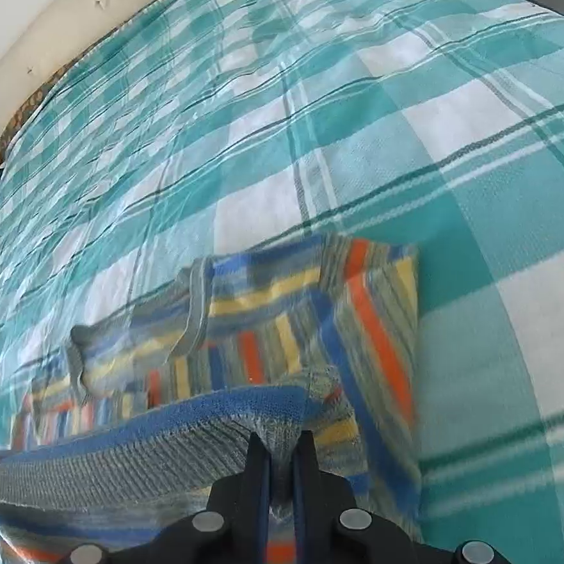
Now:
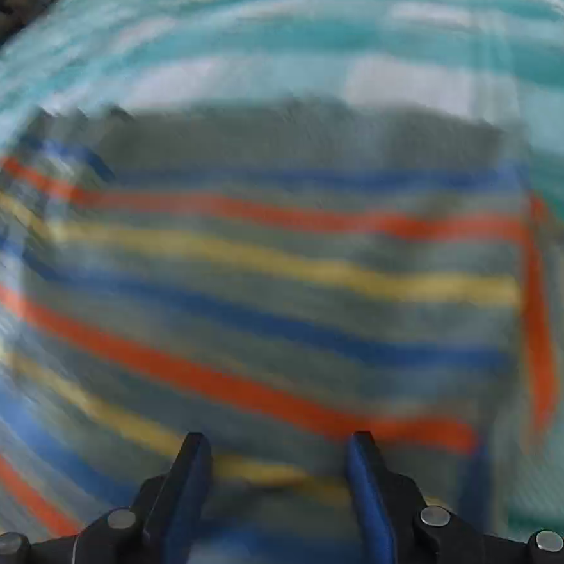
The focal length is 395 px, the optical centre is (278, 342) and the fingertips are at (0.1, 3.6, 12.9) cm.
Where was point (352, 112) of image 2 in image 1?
[222, 260]
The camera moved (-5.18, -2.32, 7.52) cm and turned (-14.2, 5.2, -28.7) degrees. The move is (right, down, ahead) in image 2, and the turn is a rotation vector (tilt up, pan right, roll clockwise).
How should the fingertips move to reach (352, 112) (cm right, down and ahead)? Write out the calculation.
Match in image 1: (222, 260)
Lens distortion: too large to triangulate
Depth ≈ 17.4 cm
Right of the camera ≈ 3.8 cm
Down from the camera ≈ -11.7 cm
From the fingertips = (right, down, depth) - fingertips = (3.8, -11.7, 17.4) - (0.1, 3.6, 12.9) = (3.7, -15.3, 4.5) cm
Between the fingers? no
